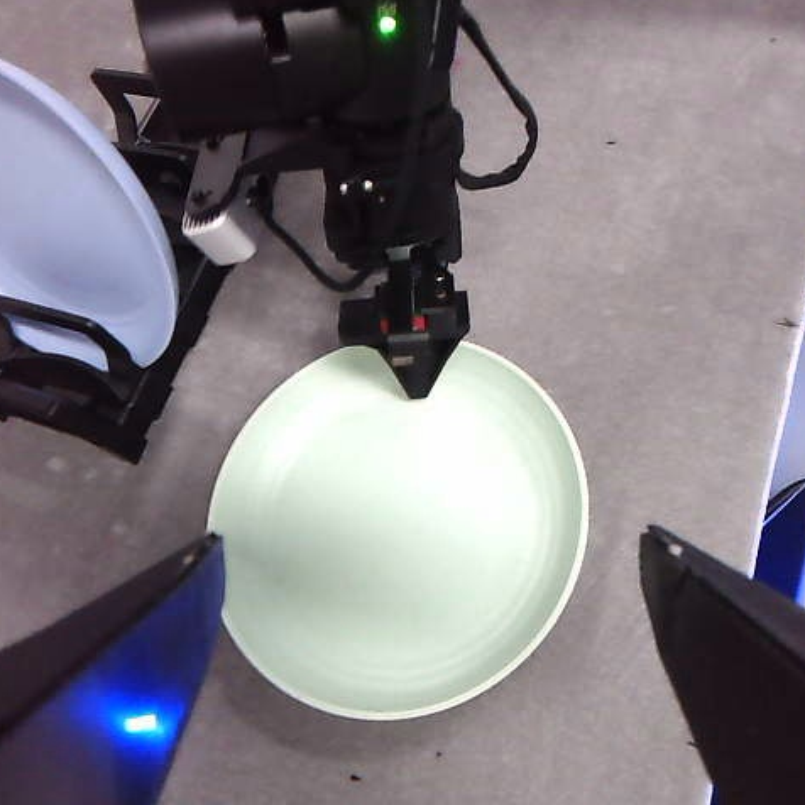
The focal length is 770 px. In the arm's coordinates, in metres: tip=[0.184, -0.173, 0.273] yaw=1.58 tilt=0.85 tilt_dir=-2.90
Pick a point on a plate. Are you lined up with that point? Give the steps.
Plate: at (405, 535)
Going straight down, the gripper lands at: (577, 701)
Error right in the image ≈ -0.083 m
Error up in the image ≈ 0.083 m
Image right, in the arm's axes = (cos(yaw), sin(yaw)) = (cos(1.58), sin(1.58)) = (-0.009, 1.000)
Image up, in the arm's axes = (-sin(yaw), cos(yaw)) = (-1.000, -0.009)
Move = error right × image right + error up × image up = -0.083 × (-0.009, 1.000) + 0.083 × (-1.000, -0.009) = (-0.082, -0.084) m
New position = tip + move = (0.184, -0.173) + (-0.082, -0.084) = (0.102, -0.257) m
Length of the move = √((-0.082)² + (-0.084)²) = 0.117 m
Lined up (within 0.02 m)? 0.117 ≥ 0.02, so no
